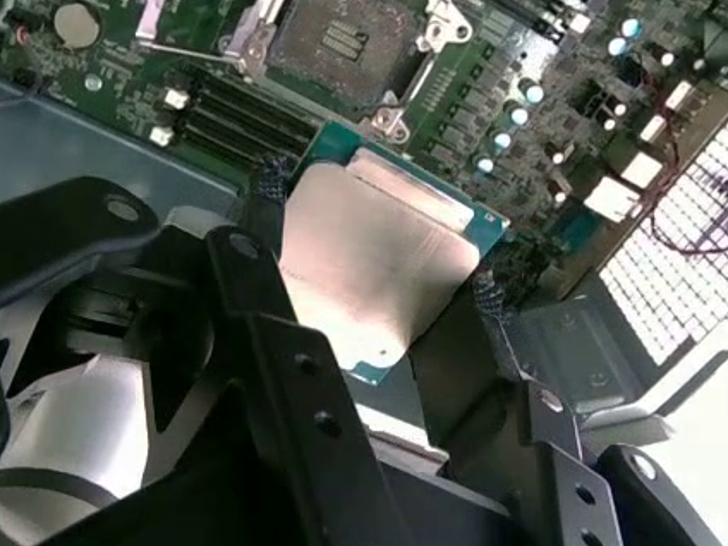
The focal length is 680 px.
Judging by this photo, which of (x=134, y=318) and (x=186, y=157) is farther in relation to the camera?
(x=186, y=157)

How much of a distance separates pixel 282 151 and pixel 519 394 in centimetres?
25.2

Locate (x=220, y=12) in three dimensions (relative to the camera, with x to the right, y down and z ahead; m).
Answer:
(-0.066, -0.119, 0.314)

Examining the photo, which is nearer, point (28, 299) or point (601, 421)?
point (28, 299)

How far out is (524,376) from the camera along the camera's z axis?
0.412 feet

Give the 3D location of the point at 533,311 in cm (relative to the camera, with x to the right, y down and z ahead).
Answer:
(8.5, 2.0, 35.3)

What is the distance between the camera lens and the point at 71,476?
357 mm

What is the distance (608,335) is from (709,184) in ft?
0.256

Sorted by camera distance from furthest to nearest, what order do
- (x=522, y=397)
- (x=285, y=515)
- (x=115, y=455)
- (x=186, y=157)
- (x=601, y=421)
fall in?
(x=115, y=455) → (x=186, y=157) → (x=601, y=421) → (x=522, y=397) → (x=285, y=515)

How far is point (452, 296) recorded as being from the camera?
0.150 metres

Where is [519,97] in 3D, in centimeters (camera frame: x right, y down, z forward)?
(7.5, -8.5, 34.1)

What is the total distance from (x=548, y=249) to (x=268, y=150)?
0.160 meters

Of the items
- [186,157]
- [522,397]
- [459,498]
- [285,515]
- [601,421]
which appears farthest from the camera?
[186,157]

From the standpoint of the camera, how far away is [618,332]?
1.050ft

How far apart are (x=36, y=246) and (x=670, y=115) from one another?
322 mm

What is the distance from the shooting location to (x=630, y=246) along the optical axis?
0.339 m

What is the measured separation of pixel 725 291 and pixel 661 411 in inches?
2.05

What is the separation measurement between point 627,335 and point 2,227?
0.928 feet

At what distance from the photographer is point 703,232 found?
0.982ft

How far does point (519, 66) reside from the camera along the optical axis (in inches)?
13.15

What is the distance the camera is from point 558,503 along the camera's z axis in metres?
0.088

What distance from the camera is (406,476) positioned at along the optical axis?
0.087 metres

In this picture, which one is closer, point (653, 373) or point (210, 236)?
point (210, 236)
